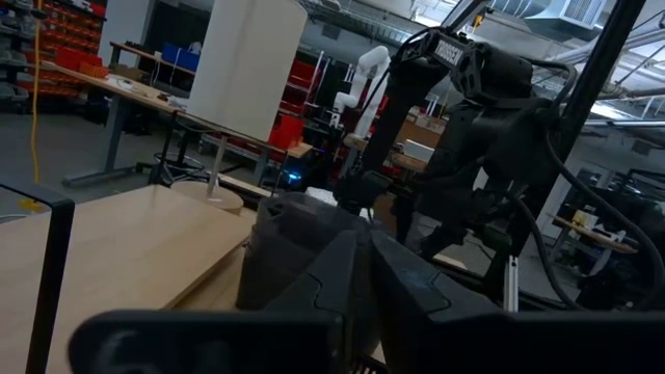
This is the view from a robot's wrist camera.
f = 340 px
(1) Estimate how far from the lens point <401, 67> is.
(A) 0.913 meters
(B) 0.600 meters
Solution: B
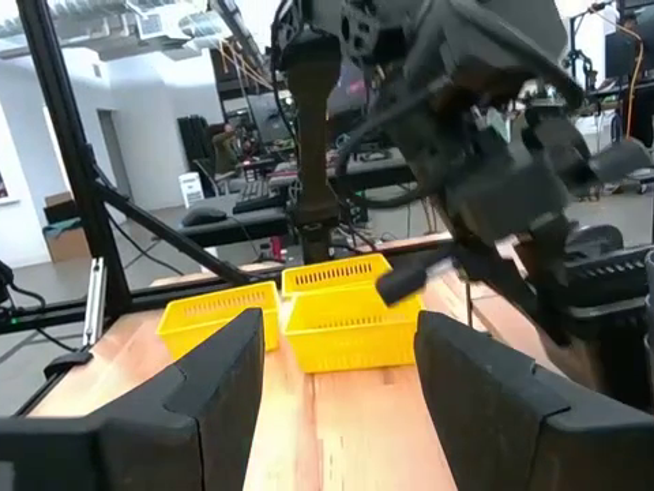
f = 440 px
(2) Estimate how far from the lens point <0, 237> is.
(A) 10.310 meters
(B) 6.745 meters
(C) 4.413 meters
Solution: C
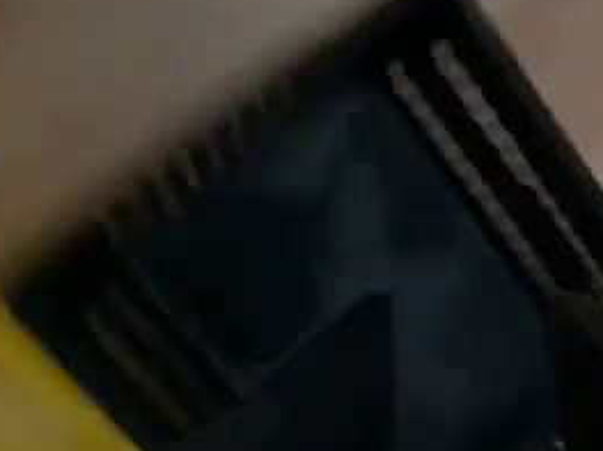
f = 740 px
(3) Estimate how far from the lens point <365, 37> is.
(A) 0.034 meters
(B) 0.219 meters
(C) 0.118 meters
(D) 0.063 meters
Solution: B
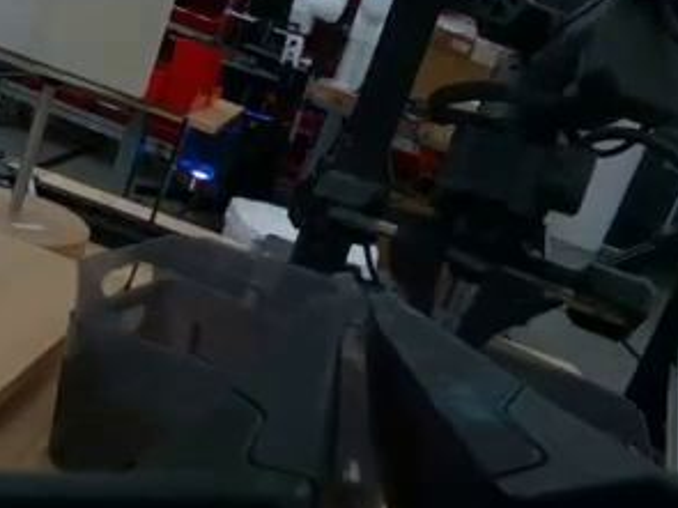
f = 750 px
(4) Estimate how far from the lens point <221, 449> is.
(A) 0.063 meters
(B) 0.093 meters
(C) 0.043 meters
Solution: A
